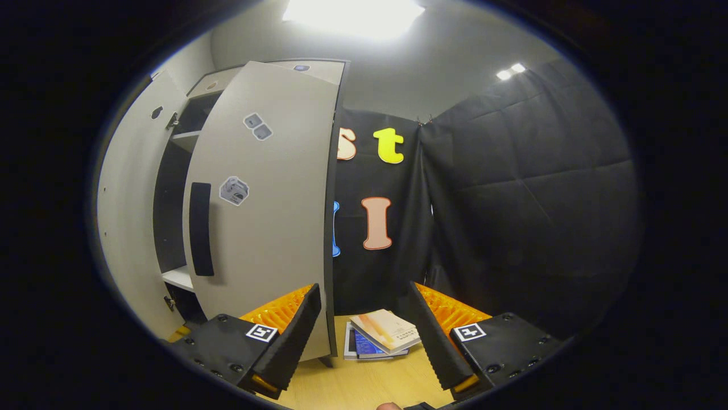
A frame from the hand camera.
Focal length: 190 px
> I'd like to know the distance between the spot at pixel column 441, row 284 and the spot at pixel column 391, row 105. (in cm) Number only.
137.5
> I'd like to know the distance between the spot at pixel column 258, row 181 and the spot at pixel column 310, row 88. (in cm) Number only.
28.8
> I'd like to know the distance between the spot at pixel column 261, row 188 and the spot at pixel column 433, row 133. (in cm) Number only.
106.7
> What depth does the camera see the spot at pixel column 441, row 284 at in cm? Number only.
91.2
